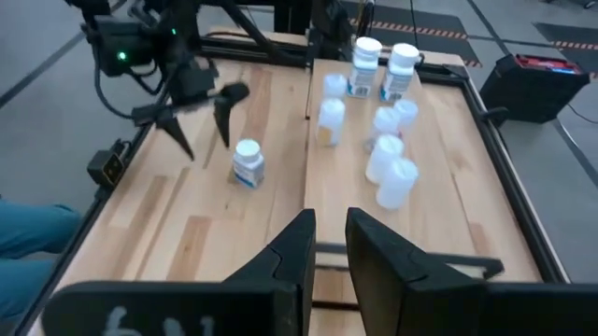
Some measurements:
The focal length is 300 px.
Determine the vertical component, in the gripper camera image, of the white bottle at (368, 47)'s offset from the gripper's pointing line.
70mm up.
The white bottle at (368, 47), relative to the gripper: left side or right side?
Right.
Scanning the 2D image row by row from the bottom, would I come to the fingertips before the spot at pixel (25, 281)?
No.
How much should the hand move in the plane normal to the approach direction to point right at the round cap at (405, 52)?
138mm right, 62mm up.
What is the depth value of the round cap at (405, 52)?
Around 449mm.
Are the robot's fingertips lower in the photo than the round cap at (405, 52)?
Yes.
